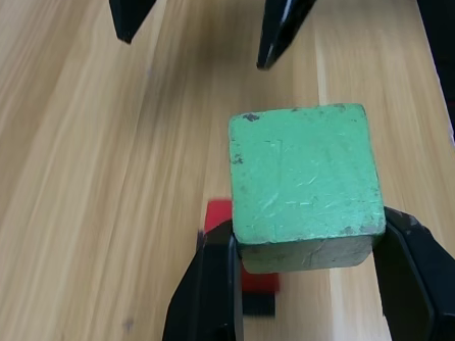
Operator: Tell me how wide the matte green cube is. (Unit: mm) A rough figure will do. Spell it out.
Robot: forty-one millimetres
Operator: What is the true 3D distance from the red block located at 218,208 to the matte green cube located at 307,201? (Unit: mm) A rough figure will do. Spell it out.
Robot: one hundred twelve millimetres
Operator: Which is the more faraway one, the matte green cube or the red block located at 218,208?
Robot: the red block
